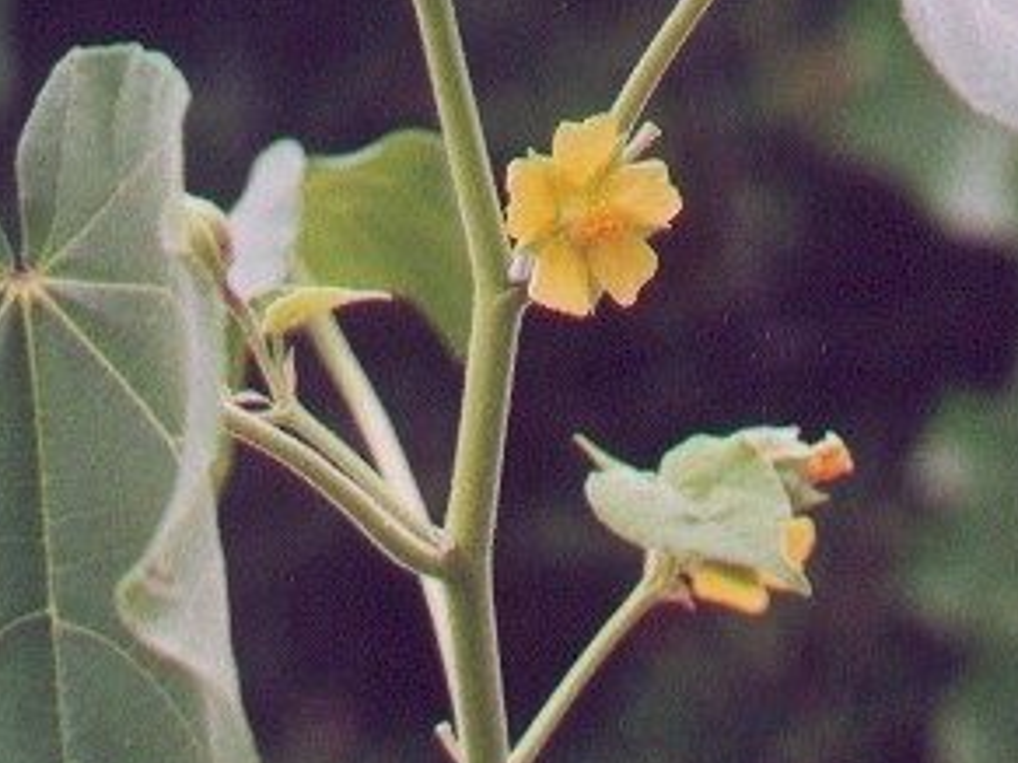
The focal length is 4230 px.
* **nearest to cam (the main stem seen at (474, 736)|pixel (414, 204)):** The main stem seen at (474, 736).
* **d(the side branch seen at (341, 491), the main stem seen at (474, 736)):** 35 mm.
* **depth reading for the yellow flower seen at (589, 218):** 452 mm.
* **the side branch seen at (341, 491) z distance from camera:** 450 mm.
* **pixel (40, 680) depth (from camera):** 465 mm.
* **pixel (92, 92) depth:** 466 mm.
